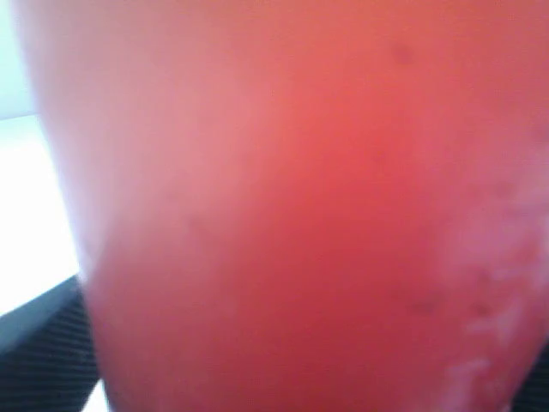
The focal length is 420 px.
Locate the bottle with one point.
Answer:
[300, 207]

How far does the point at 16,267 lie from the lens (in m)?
0.172

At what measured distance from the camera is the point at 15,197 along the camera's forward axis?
213 mm

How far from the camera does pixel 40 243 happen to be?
0.186 metres

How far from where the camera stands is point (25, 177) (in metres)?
0.230

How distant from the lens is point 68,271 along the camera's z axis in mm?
173

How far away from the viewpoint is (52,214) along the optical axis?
0.205 metres
